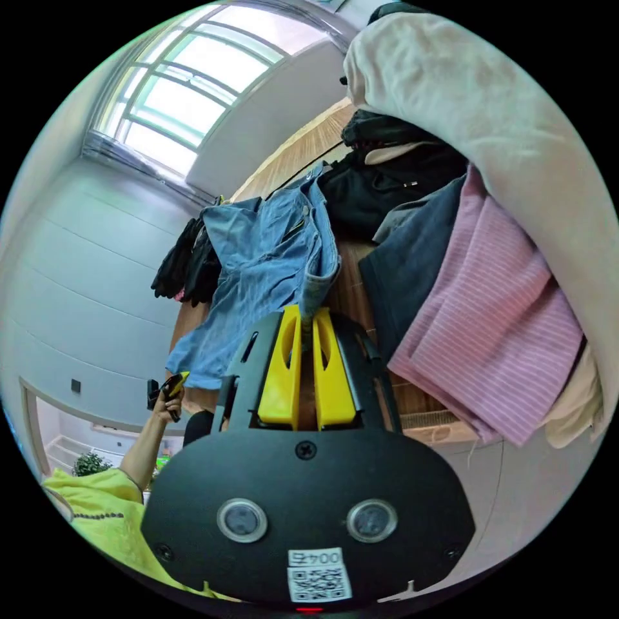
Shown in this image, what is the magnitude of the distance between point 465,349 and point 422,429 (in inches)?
4.37

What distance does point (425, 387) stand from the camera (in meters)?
0.161

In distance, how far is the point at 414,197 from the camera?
23.6cm

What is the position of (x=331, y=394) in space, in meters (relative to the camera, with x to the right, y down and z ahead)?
(0.008, 0.031, 0.068)

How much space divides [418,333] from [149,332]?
2.314 meters

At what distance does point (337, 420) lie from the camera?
6.0 cm

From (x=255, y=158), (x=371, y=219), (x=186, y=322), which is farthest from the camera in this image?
(x=255, y=158)

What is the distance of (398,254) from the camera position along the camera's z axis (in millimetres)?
214

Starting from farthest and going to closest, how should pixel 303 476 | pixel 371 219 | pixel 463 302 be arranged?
pixel 371 219
pixel 463 302
pixel 303 476

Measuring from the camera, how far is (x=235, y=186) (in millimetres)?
2038

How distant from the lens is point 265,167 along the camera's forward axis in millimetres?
1103

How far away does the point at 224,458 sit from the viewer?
4.2cm

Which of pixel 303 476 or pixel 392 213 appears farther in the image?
pixel 392 213

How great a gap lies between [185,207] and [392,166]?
3.148m

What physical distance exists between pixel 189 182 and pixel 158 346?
230.7 centimetres

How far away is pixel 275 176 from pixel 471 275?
1.057m

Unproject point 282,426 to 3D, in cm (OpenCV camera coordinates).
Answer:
(-1.1, 4.2, 6.1)

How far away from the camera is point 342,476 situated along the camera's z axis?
0.127 ft

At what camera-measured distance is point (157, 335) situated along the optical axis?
156.9 centimetres

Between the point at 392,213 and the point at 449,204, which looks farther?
the point at 392,213

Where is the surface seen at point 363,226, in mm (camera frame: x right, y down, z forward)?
(91, -157, 288)

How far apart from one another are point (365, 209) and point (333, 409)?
339mm

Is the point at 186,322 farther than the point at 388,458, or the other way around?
the point at 186,322
